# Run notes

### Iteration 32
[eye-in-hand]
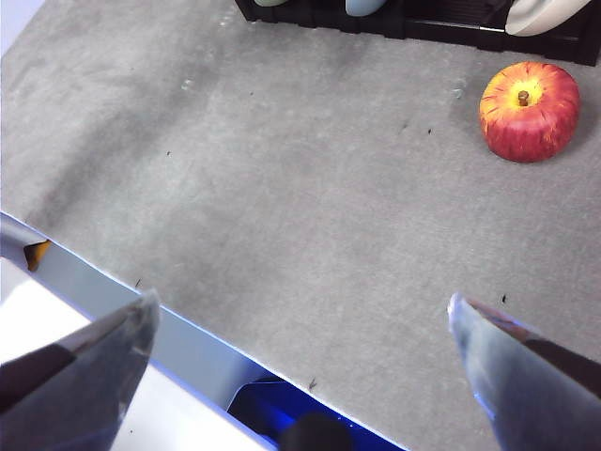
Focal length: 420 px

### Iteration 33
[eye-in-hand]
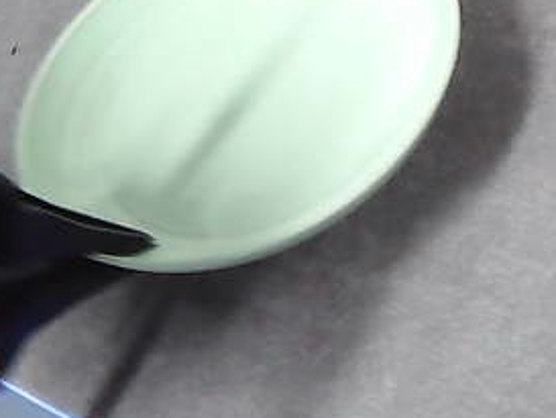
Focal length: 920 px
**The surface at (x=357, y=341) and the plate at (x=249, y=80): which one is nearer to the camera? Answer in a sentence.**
The surface at (x=357, y=341) is nearer.

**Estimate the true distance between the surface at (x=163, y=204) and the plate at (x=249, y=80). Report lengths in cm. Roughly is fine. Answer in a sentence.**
It's about 7 cm.

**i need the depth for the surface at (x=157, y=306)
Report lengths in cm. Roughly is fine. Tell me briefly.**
42 cm, roughly.

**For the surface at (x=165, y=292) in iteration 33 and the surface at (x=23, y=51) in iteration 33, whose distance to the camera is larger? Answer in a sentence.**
The surface at (x=23, y=51) in iteration 33 sits farther back.

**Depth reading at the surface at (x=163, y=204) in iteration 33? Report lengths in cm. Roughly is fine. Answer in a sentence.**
That's 43 cm.

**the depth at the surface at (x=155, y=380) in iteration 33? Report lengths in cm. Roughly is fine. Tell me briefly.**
About 40 cm from the camera.

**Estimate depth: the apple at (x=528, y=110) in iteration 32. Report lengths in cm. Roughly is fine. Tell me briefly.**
About 31 cm.

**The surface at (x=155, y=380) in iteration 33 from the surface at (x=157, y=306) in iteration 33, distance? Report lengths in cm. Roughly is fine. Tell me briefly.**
About 3 cm.

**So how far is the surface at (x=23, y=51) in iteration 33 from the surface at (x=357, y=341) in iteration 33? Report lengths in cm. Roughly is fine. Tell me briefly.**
roughly 26 cm

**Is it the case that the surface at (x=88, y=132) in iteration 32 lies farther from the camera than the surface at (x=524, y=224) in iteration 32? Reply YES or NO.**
YES

